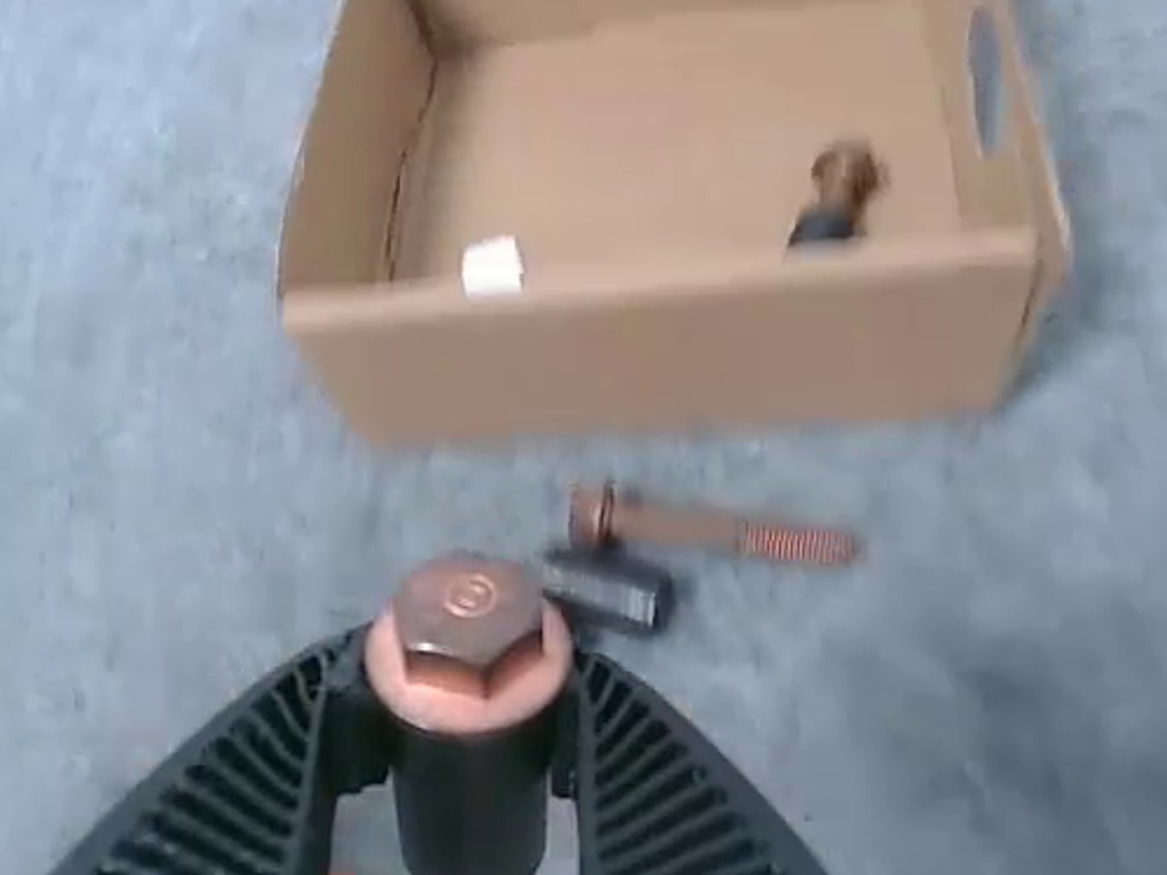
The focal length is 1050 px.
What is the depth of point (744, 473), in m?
0.300
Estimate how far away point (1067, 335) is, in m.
0.298
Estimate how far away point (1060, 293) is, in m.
0.305
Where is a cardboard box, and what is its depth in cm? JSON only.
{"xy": [616, 97], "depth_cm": 38.0}
